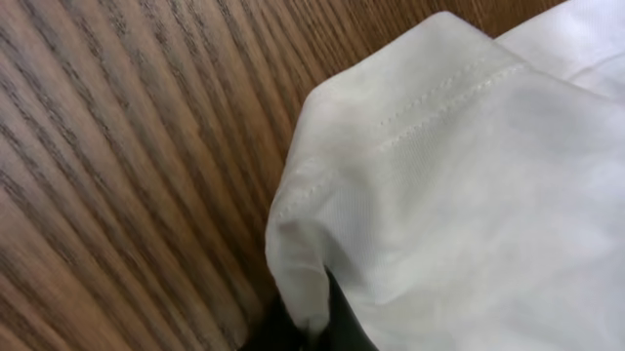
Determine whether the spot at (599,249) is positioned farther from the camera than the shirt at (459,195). Yes
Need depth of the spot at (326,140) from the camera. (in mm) 91
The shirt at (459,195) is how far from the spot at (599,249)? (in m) 0.077
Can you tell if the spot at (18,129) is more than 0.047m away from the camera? Yes
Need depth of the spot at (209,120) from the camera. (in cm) 8.2
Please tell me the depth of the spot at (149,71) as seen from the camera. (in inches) 3.0
